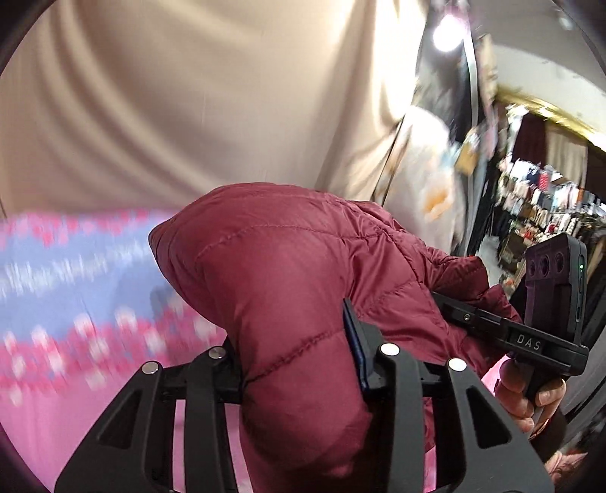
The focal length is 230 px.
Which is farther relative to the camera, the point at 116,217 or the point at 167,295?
the point at 116,217

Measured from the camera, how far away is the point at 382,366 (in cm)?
7.3

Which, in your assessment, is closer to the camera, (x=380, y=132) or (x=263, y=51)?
(x=263, y=51)

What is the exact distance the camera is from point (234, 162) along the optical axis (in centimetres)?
53.6

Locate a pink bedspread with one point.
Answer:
(57, 398)

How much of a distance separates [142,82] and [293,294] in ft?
1.590

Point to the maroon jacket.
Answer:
(288, 273)

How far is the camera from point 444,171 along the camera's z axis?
64.7cm

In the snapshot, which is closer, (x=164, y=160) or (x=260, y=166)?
(x=164, y=160)

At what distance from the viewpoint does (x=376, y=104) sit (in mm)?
629

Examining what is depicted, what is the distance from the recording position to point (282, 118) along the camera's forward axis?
0.530m

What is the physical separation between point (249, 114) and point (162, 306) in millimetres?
446

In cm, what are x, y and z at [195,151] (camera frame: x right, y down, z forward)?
(-24.2, -21.7, 45.1)

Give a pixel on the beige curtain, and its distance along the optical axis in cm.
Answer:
[171, 95], 33.0 cm

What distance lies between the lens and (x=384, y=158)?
2.528 feet

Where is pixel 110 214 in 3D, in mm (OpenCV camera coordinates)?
(-460, -83, 413)

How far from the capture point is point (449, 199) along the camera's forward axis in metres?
0.652

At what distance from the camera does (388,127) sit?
0.736 metres

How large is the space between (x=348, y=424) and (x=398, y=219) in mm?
754

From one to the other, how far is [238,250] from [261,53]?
51.1 centimetres
